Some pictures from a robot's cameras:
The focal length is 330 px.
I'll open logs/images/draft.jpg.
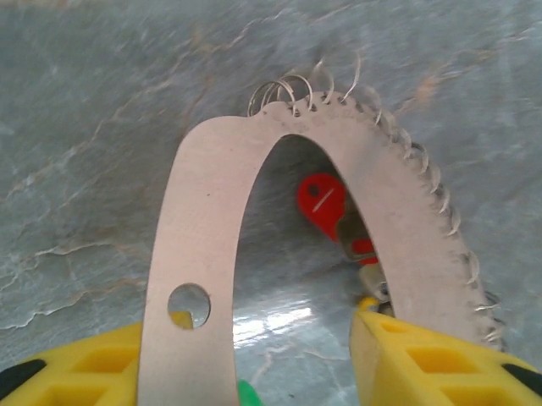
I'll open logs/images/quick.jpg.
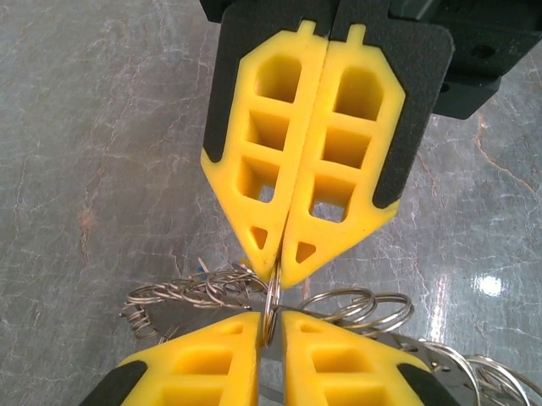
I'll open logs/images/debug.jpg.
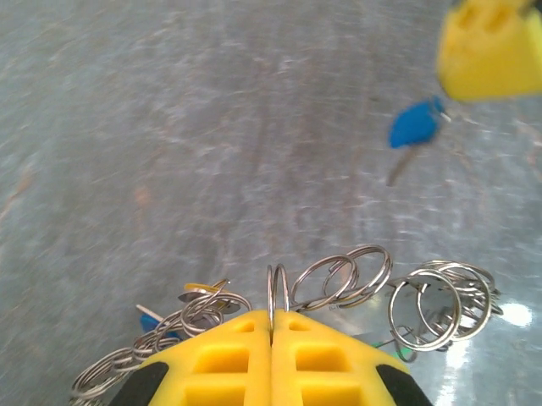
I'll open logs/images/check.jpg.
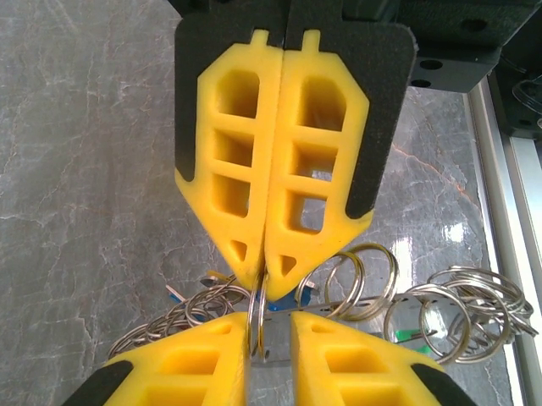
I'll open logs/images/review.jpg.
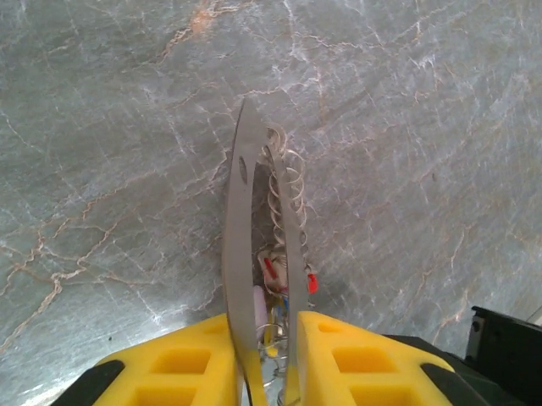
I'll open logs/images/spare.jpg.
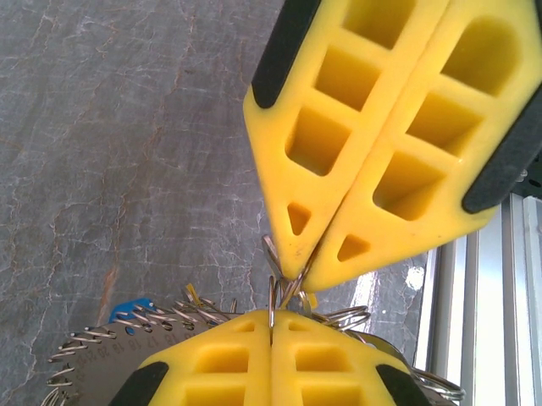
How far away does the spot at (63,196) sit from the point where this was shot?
roughly 21.3 cm
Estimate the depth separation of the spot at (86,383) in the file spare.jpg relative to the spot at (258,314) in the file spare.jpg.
roughly 5.4 cm
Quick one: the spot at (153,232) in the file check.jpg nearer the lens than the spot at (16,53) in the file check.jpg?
yes
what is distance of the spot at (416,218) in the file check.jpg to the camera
roughly 26.5 cm
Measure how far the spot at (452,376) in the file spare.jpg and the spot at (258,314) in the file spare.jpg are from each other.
roughly 18.5 cm
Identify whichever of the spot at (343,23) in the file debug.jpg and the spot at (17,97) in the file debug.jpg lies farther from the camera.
the spot at (343,23) in the file debug.jpg
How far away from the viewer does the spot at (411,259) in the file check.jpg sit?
roughly 24.8 cm
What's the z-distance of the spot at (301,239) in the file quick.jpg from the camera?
roughly 8.5 cm
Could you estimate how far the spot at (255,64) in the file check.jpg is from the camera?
roughly 7.4 cm
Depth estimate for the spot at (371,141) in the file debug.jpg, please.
roughly 30.5 cm
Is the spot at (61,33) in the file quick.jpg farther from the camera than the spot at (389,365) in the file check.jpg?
yes
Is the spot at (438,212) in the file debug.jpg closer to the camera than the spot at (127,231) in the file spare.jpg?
no
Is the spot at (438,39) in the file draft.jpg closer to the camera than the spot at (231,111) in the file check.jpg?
no
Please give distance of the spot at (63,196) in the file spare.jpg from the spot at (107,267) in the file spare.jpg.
roughly 5.8 cm
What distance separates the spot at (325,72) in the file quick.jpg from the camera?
roughly 7.7 cm
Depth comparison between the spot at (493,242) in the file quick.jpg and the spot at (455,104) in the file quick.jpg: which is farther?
the spot at (493,242) in the file quick.jpg
